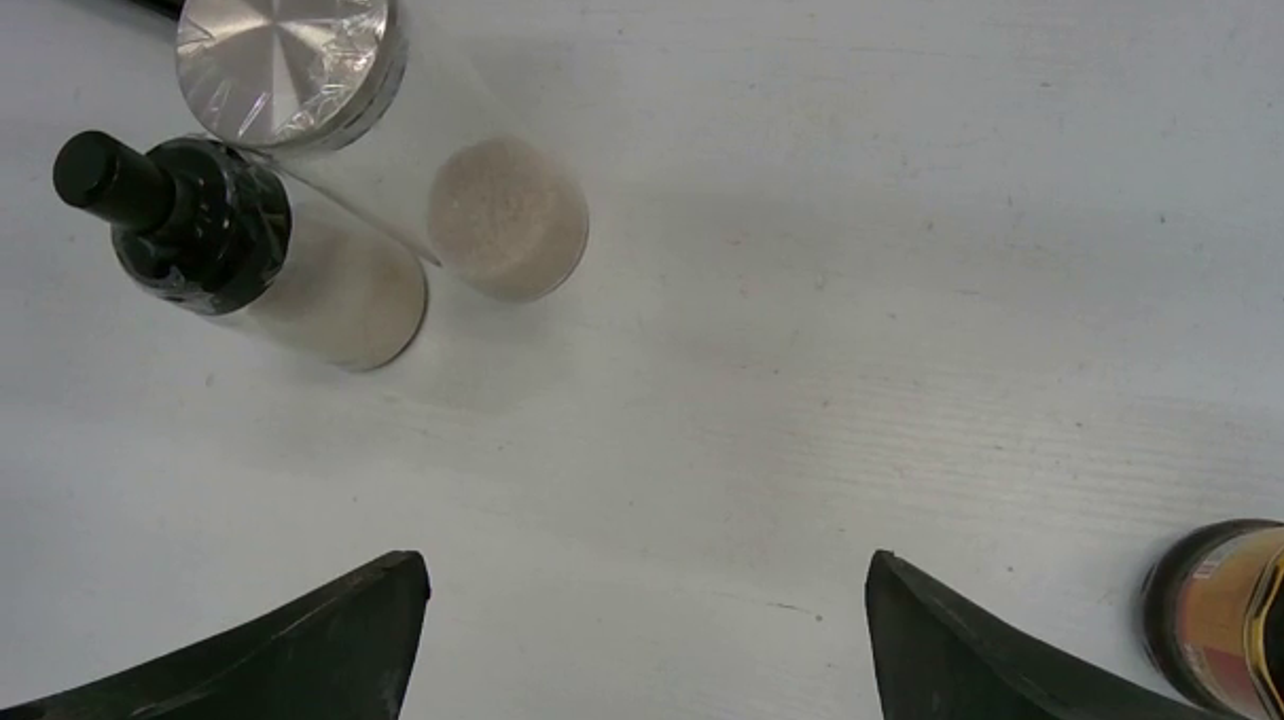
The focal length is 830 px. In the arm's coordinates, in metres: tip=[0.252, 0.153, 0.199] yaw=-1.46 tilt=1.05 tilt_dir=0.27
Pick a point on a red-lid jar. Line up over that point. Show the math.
Red-lid jar: at (1263, 638)
Spot straight below the gripper: (790, 587)
Error right in the image: about 0.122 m
Error up in the image: about -0.013 m
Image right, in the arm's axes = (cos(yaw), sin(yaw)) = (cos(-1.46), sin(-1.46)) = (0.111, -0.994)
Image up, in the arm's axes = (-sin(yaw), cos(yaw)) = (0.994, 0.111)
Move = error right * image right + error up * image up = 0.122 * (0.111, -0.994) + (-0.013) * (0.994, 0.111) = (0.001, -0.123) m
Target = tip + move = (0.252, 0.153) + (0.001, -0.123) = (0.253, 0.030) m
Length of the move = sqrt(0.001^2 + (-0.123)^2) = 0.123 m
Lined up to begin with (within 0.02 m)? 0.123 >= 0.02, so no
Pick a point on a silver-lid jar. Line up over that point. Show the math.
Silver-lid jar: at (289, 47)
Spot straight below the gripper: (790, 587)
Error right in the image: about -0.109 m
Error up in the image: about 0.141 m
Image right, in the arm's axes = (cos(yaw), sin(yaw)) = (cos(-1.46), sin(-1.46)) = (0.111, -0.994)
Image up, in the arm's axes = (-sin(yaw), cos(yaw)) = (0.994, 0.111)
Move = error right * image right + error up * image up = -0.109 * (0.111, -0.994) + 0.141 * (0.994, 0.111) = (0.128, 0.124) m
Target = tip + move = (0.252, 0.153) + (0.128, 0.124) = (0.380, 0.277) m
Length of the move = sqrt(0.128^2 + 0.124^2) = 0.178 m
Lined up to begin with (within 0.02 m)? 0.178 >= 0.02, so no
